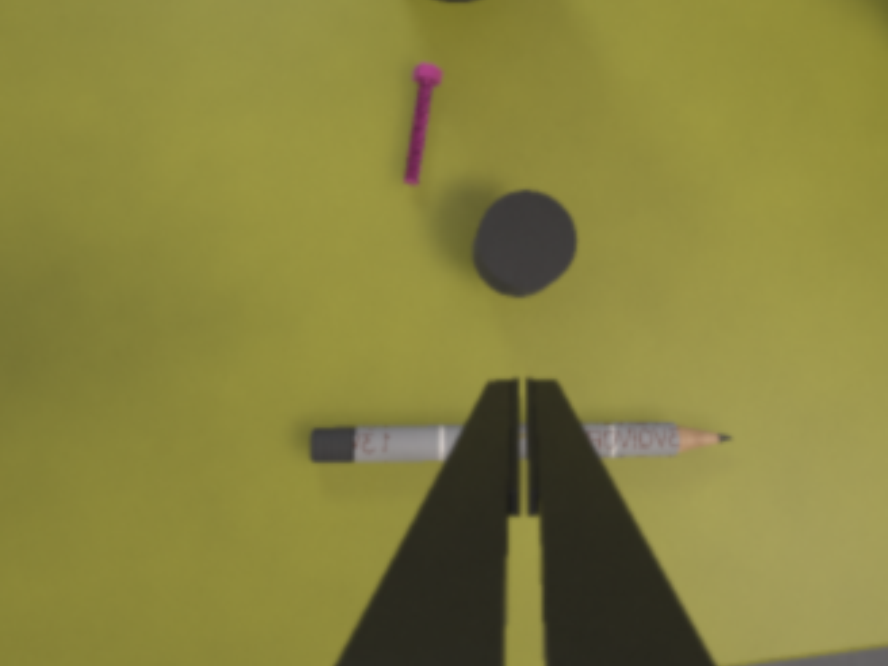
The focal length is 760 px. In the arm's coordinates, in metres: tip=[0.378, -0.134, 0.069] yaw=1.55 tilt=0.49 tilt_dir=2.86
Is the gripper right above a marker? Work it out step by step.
Marker: at (439, 439)
Where the gripper would land: (480, 385)
Gap right in the image ≈ -0.015 m
Gap up in the image ≈ -0.018 m
Image right, in the arm's axes = (cos(yaw), sin(yaw)) = (cos(1.55), sin(1.55)) = (0.021, 1.000)
Image up, in the arm's axes = (-sin(yaw), cos(yaw)) = (-1.000, 0.021)
Move = gap right * image right + gap up * image up = -0.015 * (0.021, 1.000) + (-0.018) * (-1.000, 0.021) = (0.018, -0.015) m
Goal = tip + move = (0.378, -0.134) + (0.018, -0.015) = (0.396, -0.149) m
Length of the move = sqrt(0.018^2 + (-0.015)^2) = 0.023 m
Lined up (within 0.02 m)? 0.023 >= 0.02, so no
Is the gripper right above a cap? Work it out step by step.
Cap: at (523, 245)
Where the gripper would land: (480, 385)
Gap right in the image ≈ 0.012 m
Gap up in the image ≈ 0.046 m
Image right, in the arm's axes = (cos(yaw), sin(yaw)) = (cos(1.55), sin(1.55)) = (0.021, 1.000)
Image up, in the arm's axes = (-sin(yaw), cos(yaw)) = (-1.000, 0.021)
Move = gap right * image right + gap up * image up = 0.012 * (0.021, 1.000) + 0.046 * (-1.000, 0.021) = (-0.046, 0.013) m
Goal = tip + move = (0.378, -0.134) + (-0.046, 0.013) = (0.332, -0.121) m
Length of the move = sqrt((-0.046)^2 + 0.013^2) = 0.048 m
Lined up (within 0.02 m)? 0.048 >= 0.02, so no
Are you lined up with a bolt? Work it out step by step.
Bolt: at (420, 117)
Where the gripper would land: (480, 385)
Gap right in the image ≈ -0.023 m
Gap up in the image ≈ 0.097 m
Image right, in the arm's axes = (cos(yaw), sin(yaw)) = (cos(1.55), sin(1.55)) = (0.021, 1.000)
Image up, in the arm's axes = (-sin(yaw), cos(yaw)) = (-1.000, 0.021)
Move = gap right * image right + gap up * image up = -0.023 * (0.021, 1.000) + 0.097 * (-1.000, 0.021) = (-0.097, -0.021) m
Goal = tip + move = (0.378, -0.134) + (-0.097, -0.021) = (0.281, -0.155) m
Length of the move = sqrt((-0.097)^2 + (-0.021)^2) = 0.099 m
Lined up (within 0.02 m)? 0.099 >= 0.02, so no
